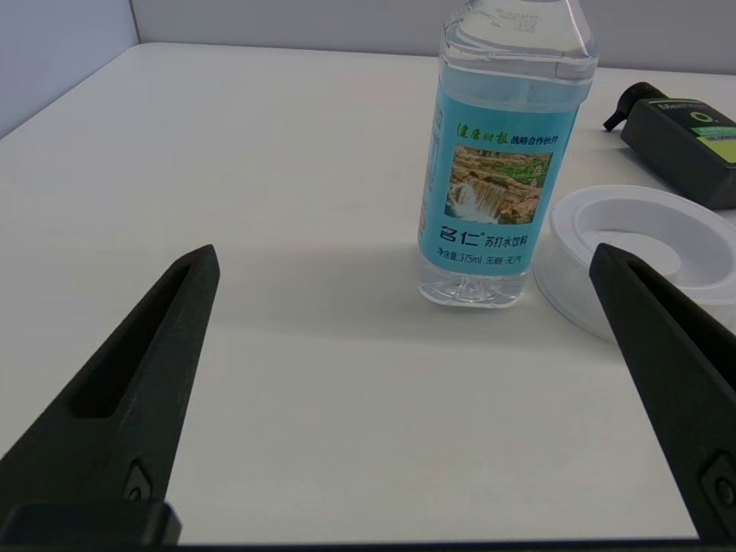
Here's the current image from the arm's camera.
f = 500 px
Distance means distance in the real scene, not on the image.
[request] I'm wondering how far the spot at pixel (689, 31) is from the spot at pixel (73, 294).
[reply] 0.666 m
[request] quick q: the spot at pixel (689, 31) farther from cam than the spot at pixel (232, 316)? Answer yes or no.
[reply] yes
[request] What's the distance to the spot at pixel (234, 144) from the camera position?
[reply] 0.393 m
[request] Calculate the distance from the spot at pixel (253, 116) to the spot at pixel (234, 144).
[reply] 0.057 m
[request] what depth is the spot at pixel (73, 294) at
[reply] 0.256 m
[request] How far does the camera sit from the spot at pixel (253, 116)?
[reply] 0.437 m
